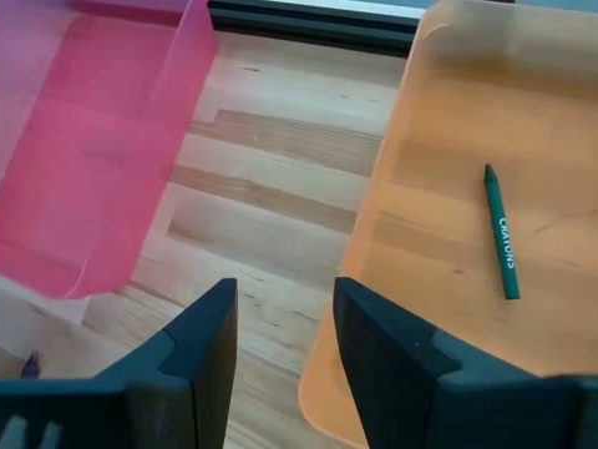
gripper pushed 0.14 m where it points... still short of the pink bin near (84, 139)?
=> yes
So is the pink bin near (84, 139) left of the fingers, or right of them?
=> Left, that's it.
